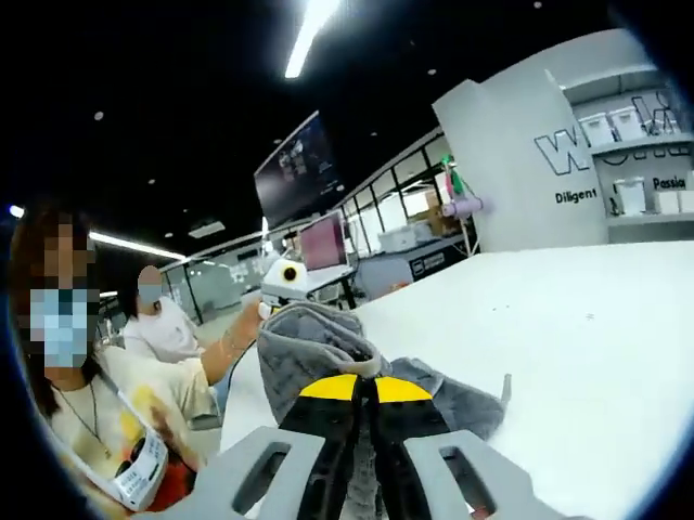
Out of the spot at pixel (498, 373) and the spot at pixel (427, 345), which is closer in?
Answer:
That's the spot at pixel (498, 373).
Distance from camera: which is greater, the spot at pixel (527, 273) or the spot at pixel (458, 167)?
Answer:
The farther one is the spot at pixel (458, 167).
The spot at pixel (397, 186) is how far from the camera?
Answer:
Its depth is about 4789 millimetres.
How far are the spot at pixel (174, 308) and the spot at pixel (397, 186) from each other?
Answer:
Straight line: 4787 millimetres.
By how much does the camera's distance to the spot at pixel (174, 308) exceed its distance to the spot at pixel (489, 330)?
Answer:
425 millimetres farther.
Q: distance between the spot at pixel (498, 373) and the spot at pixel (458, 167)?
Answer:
~2870 millimetres
